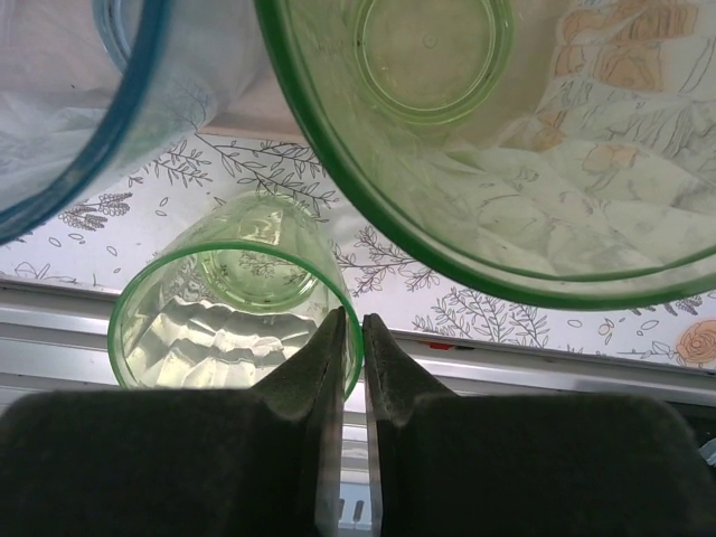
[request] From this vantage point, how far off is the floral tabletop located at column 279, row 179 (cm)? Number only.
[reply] 19.0
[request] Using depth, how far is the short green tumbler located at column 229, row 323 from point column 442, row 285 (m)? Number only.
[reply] 0.099
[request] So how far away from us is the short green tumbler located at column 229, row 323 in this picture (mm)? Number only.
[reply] 173
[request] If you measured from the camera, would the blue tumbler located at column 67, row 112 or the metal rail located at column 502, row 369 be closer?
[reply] blue tumbler
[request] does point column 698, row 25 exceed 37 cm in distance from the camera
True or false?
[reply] False
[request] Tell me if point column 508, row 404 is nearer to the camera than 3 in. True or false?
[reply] True
